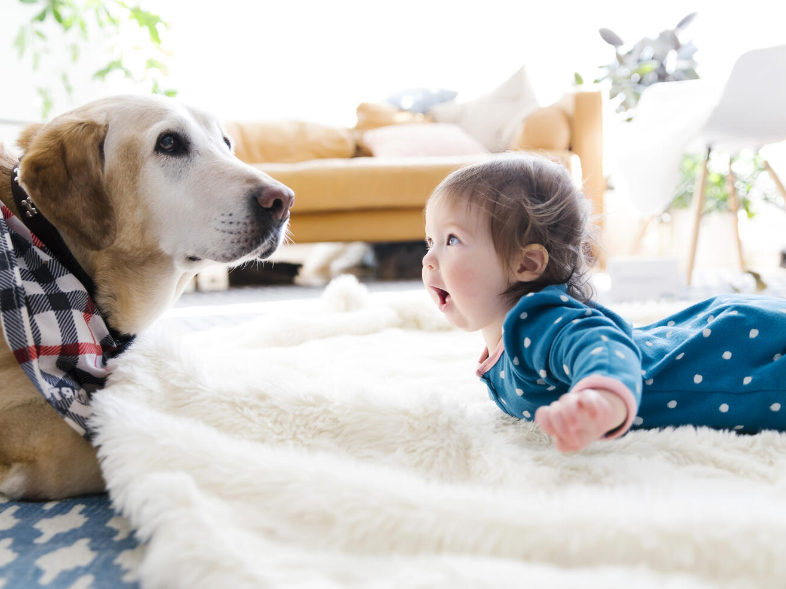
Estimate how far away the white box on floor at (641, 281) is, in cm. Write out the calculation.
Edges: (610, 279), (681, 276)
True span ≈ 29.3 cm
Span in the image = √((681 - 610)² + (279 - 276)²) = 71 px
Focal length ≈ 610 px
Depth = focal length × true span / span in the image = 610 × 29.3 / 71 = 251.7 cm
